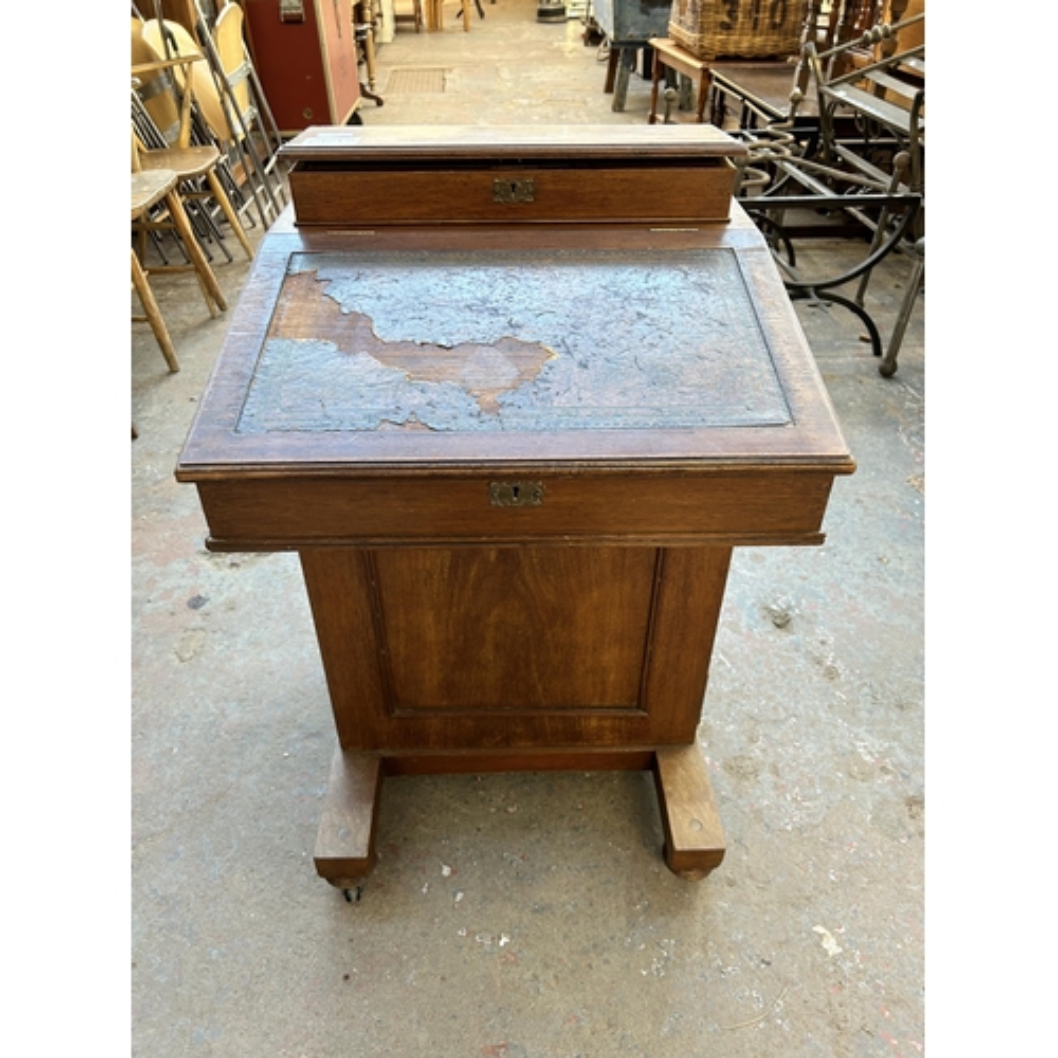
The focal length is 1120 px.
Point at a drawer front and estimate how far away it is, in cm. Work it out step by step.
Location: (517, 508)
Endpoints: (208, 513), (826, 504)
Size in pixels = sqrt((826 - 208)^2 + (513 - 504)^2) = 618 px
Real size: about 53.5 cm
Depth = focal length * real size / size in pixels = 1120 * 53.5 / 618 = 97.0 cm
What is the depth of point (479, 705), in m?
1.330
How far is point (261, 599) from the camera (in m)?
1.719
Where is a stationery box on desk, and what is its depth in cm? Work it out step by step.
Location: (515, 176)
Endpoints: (290, 176), (735, 172)
Size in pixels = sqrt((735 - 290)^2 + (176 - 172)^2) = 445 px
Real size: about 47.6 cm
Depth = focal length * real size / size in pixels = 1120 * 47.6 / 445 = 119.8 cm
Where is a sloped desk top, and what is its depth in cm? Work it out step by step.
Location: (515, 354)
Endpoints: (216, 367), (807, 354)
Size in pixels = sqrt((807 - 216)^2 + (367 - 354)^2) = 591 px
Real size: about 54.3 cm
Depth = focal length * real size / size in pixels = 1120 * 54.3 / 591 = 102.9 cm
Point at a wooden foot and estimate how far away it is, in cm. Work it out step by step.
Location: (688, 813)
Endpoints: (676, 748), (699, 879)
Size in pixels = sqrt((699 - 676)^2 + (879 - 748)^2) = 133 px
Real size: about 15.5 cm
Depth = focal length * real size / size in pixels = 1120 * 15.5 / 133 = 130.5 cm
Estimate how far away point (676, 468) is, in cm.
93.6
